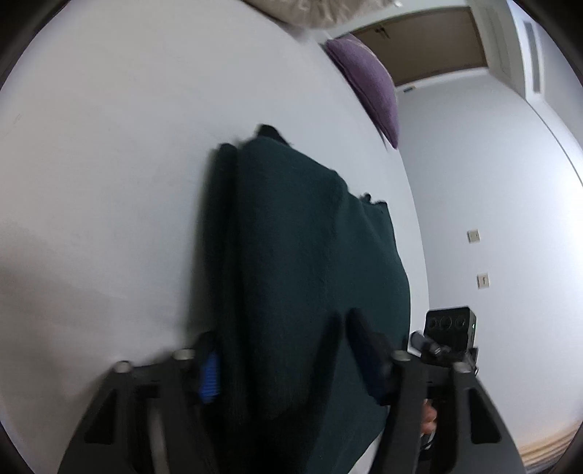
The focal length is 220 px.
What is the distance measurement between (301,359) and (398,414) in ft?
0.205

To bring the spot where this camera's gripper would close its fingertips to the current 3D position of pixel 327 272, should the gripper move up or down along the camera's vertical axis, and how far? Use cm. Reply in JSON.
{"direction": "up", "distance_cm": 2.3}

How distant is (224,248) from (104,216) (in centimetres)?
5.7

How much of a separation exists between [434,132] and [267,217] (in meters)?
2.302

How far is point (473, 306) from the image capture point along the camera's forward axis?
1.090m

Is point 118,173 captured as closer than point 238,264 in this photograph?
Yes

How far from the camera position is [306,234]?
0.130 metres

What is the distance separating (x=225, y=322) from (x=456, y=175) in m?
1.985

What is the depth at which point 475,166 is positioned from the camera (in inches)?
50.00

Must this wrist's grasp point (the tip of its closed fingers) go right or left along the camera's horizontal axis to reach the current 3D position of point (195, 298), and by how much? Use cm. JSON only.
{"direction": "left", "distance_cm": 4.1}

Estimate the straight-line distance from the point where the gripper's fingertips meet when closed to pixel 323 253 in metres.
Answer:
0.040

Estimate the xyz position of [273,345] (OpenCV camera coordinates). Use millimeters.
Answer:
(-9, 42, 95)

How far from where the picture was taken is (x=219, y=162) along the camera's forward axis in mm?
109

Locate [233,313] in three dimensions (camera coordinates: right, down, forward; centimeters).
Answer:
(-2.7, 2.8, 9.8)

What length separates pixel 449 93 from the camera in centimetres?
152.9

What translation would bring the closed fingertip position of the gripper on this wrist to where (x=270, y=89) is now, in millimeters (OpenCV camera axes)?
(-20, -186, 36)

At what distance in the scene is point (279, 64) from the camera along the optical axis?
0.637 ft

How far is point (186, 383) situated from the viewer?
62 millimetres

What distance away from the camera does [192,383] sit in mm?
63

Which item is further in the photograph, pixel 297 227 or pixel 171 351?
pixel 297 227

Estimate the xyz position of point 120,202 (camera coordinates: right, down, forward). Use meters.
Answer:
(-0.066, -0.019, 0.066)

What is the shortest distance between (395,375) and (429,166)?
6.674ft

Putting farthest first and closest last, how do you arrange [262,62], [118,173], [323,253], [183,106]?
[262,62] > [323,253] > [183,106] > [118,173]

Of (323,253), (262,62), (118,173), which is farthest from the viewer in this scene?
(262,62)

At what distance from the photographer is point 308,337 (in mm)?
111

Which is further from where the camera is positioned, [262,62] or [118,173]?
[262,62]

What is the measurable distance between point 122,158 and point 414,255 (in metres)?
0.672
